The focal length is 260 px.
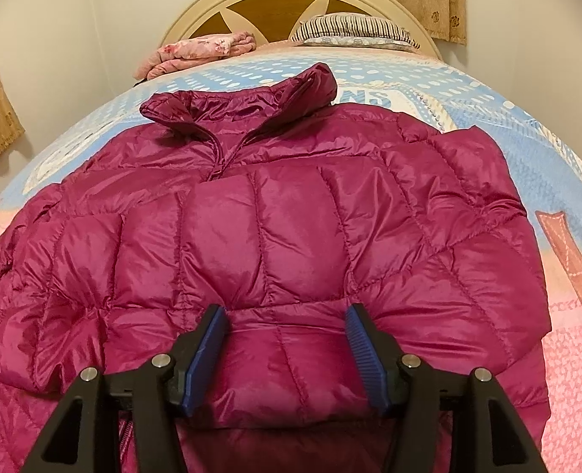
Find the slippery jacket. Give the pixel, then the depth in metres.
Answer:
[265,247], 0.130 metres

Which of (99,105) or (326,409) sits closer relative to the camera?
(326,409)

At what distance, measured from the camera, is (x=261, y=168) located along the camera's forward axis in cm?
17.1

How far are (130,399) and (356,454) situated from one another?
0.280 ft

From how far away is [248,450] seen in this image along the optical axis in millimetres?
78

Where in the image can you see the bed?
(569, 187)

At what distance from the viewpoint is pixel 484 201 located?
13.6cm

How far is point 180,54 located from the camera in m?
0.903

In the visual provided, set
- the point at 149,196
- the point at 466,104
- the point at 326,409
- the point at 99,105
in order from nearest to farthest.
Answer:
the point at 326,409 < the point at 149,196 < the point at 466,104 < the point at 99,105

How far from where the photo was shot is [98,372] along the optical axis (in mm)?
63

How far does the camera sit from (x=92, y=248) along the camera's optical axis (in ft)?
0.446

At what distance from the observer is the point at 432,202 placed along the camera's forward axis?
0.139m

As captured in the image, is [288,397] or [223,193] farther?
[223,193]

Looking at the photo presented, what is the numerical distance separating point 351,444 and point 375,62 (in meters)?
0.831

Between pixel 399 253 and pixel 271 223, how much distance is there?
69mm

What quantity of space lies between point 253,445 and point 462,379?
8.3 centimetres

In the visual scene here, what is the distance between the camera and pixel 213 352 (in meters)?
0.093

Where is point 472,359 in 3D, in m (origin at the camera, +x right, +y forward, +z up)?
(0.083, 0.087, -0.055)

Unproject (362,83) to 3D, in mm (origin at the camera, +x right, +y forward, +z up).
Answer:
(133, 409, 281)
